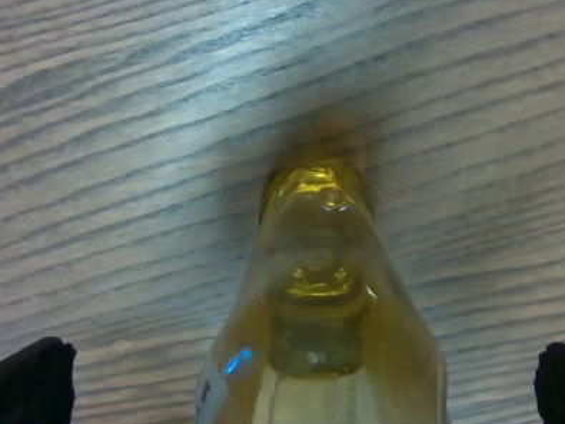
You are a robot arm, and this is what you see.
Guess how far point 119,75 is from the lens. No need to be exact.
The camera is 18 cm from point 119,75.
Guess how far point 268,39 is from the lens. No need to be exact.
The camera is 17 cm from point 268,39.
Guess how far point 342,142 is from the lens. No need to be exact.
The camera is 18 cm from point 342,142.
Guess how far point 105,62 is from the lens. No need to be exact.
The camera is 18 cm from point 105,62.
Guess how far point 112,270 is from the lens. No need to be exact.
The camera is 20 cm from point 112,270.
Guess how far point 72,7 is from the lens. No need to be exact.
The camera is 17 cm from point 72,7.
